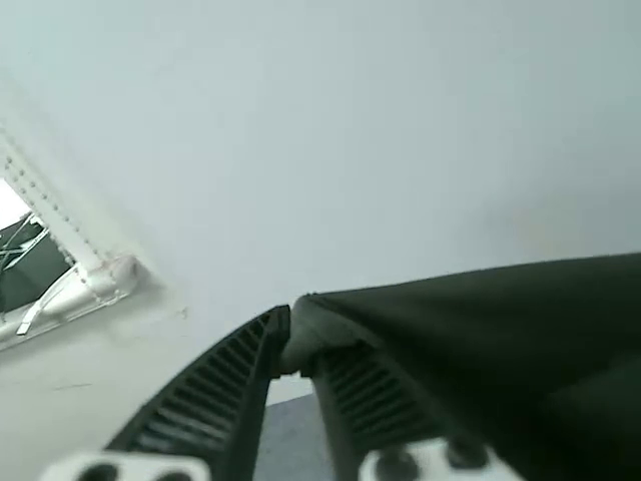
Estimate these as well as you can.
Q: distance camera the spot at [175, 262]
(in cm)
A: About 60.2 cm.
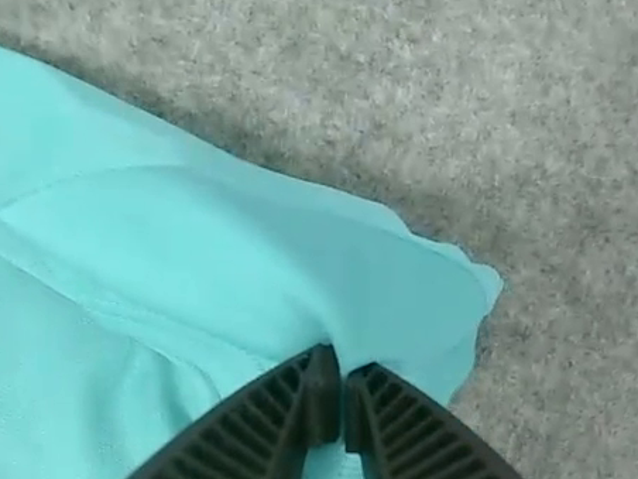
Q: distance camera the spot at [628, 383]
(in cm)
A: About 23.1 cm.
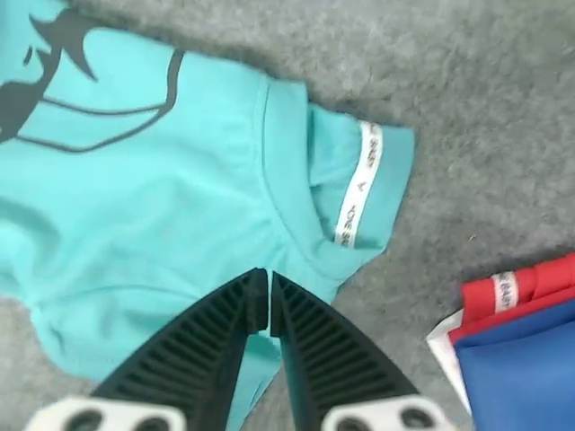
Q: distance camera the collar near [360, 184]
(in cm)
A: About 19.0 cm.
